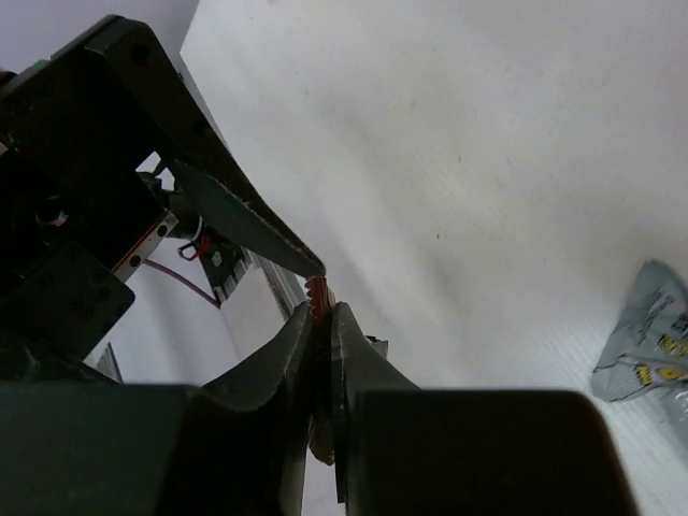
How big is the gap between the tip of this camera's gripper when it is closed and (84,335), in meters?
0.11

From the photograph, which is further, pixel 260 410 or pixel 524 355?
pixel 524 355

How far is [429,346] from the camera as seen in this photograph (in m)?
0.32

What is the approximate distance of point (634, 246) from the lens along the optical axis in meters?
0.23

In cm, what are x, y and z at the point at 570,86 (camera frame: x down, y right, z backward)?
(-11.0, 14.0, -25.9)

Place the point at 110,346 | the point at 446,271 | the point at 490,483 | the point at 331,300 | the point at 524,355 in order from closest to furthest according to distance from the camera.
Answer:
1. the point at 490,483
2. the point at 331,300
3. the point at 524,355
4. the point at 446,271
5. the point at 110,346

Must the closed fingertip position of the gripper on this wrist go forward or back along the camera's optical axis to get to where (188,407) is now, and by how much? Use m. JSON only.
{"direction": "back", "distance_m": 0.117}

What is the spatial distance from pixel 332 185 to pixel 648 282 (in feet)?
0.88

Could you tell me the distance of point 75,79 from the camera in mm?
145

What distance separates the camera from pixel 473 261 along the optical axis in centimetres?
30.1

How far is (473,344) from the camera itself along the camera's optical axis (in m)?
0.30

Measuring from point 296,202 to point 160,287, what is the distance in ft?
1.20

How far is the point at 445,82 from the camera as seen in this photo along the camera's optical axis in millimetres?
322

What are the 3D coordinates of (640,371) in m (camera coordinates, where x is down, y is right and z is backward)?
(0.054, 0.150, -0.211)

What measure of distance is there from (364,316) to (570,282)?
0.17 metres

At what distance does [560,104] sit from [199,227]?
0.44 meters

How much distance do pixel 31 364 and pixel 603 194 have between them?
286 mm

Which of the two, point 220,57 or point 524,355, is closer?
point 524,355

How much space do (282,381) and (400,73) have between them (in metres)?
0.33

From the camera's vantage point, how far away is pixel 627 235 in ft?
0.77

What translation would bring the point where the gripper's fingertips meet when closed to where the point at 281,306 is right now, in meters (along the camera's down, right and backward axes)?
(0.030, -0.063, -0.311)

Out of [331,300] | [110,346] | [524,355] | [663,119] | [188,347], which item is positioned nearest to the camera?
[331,300]

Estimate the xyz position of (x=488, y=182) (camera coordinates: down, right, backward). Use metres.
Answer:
(-0.058, 0.101, -0.294)

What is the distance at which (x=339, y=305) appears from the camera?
13.7 cm

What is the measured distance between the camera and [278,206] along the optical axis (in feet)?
1.52

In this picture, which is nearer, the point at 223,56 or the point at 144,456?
the point at 144,456

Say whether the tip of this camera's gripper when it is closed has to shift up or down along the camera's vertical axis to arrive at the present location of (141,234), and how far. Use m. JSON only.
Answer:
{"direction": "up", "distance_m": 0.030}
